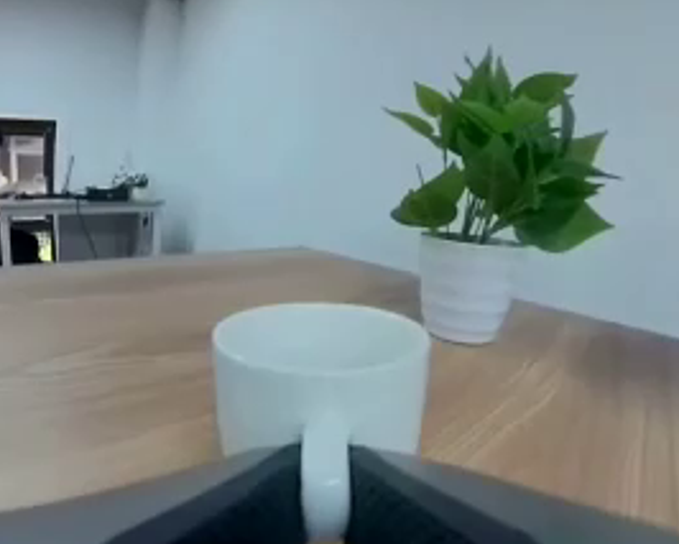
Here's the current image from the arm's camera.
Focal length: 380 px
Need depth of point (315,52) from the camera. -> 1488mm or so.
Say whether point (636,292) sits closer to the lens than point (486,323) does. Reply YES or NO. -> NO
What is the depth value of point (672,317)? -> I'd say 725mm.
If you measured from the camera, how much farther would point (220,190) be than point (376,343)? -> Close to 2041mm.
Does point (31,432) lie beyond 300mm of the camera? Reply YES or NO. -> NO
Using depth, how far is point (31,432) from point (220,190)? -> 2169mm or so.
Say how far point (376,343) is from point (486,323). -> They're about 244mm apart.
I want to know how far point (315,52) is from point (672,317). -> It's about 1547mm.
